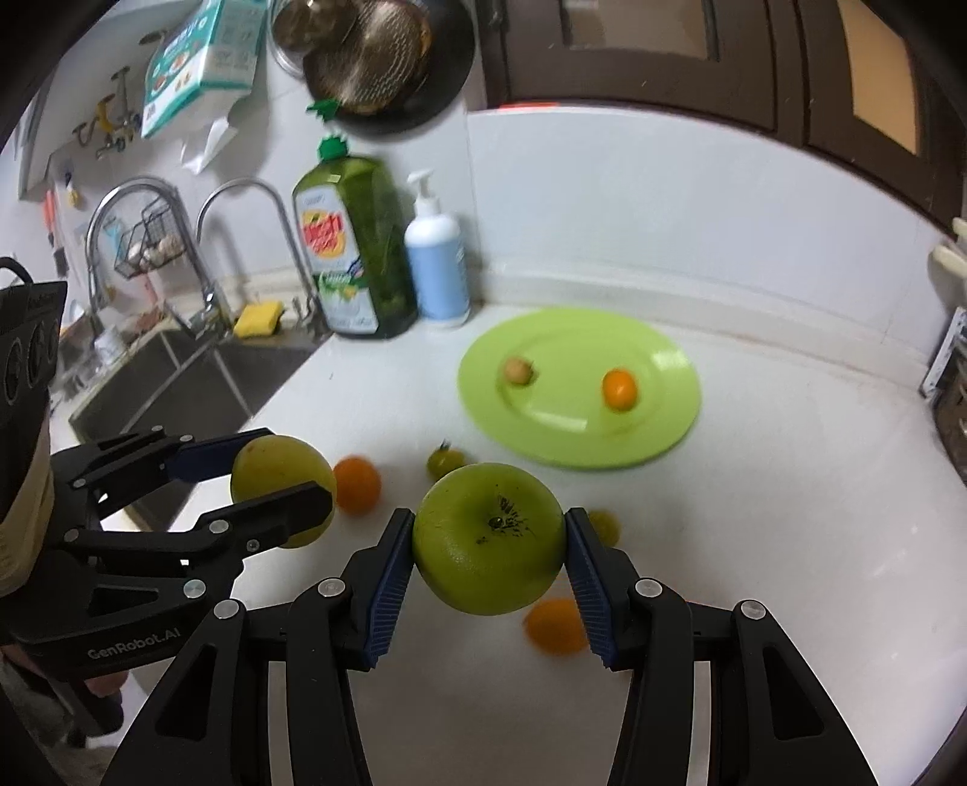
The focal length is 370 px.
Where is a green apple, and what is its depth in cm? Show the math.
Location: (488, 530)
Endpoints: (413, 539), (565, 539)
Apparent size = 565 - 413 = 152 px
Real size ≈ 4.3 cm
Depth = focal length · real size / apparent size = 370 · 4.3 / 152 = 10.5 cm
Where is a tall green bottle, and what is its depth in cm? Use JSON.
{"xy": [347, 205], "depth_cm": 31.1}
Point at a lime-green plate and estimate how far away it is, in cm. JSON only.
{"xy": [559, 421], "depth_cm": 30.2}
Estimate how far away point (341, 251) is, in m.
0.346
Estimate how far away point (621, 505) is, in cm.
24.5
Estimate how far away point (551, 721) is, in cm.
14.8
